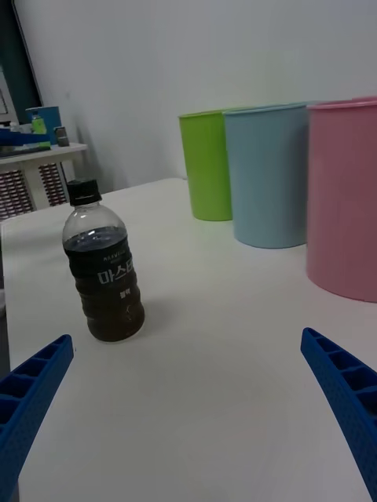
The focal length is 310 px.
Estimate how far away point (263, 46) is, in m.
0.638
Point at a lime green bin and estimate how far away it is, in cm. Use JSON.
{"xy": [206, 163], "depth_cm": 62.8}
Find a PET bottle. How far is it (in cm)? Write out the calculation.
Location: (104, 262)
Endpoints: (82, 180), (117, 341)
Span in pixels = sqrt((117 - 82)^2 + (341 - 180)^2) = 165 px
True span: about 18.1 cm
Depth = focal length * true span / span in pixels = 310 * 18.1 / 165 = 34.0 cm
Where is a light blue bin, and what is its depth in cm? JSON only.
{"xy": [268, 172], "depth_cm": 47.1}
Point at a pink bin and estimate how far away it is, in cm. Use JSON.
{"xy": [345, 196], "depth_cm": 33.3}
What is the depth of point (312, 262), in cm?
41.6
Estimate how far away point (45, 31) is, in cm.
211.4
